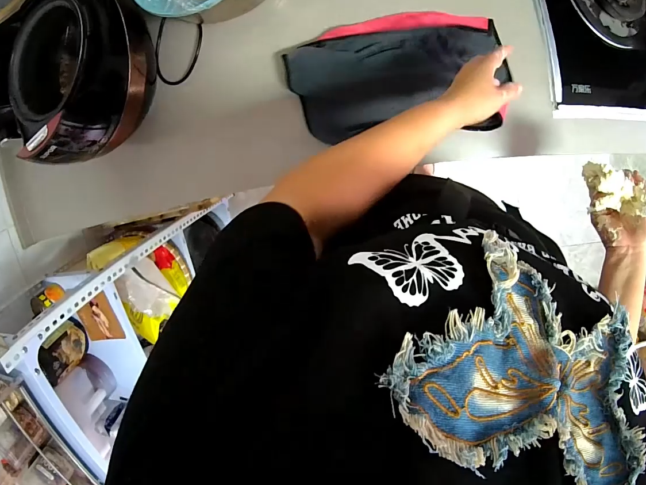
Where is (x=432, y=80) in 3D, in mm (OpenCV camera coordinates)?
(176, -267, 516)

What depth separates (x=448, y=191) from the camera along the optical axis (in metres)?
0.33

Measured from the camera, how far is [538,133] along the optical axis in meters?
0.53

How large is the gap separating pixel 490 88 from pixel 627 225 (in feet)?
0.82

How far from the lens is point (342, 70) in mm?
521

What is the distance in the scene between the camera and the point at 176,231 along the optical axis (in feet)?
3.41

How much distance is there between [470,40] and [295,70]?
0.30m

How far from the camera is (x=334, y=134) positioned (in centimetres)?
57.4

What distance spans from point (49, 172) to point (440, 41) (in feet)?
3.82

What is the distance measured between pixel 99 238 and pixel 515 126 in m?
1.18

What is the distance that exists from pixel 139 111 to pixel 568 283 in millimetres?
647

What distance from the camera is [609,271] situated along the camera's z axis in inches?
13.04

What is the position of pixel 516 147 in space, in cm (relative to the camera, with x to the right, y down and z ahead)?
(34.9, -17.6, 55.6)

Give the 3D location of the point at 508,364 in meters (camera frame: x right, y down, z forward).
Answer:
(0.096, 0.063, 0.157)

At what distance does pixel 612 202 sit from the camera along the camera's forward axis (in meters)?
0.34

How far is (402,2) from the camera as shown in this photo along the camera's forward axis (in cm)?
51.3

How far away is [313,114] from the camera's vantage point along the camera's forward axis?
56.0 centimetres
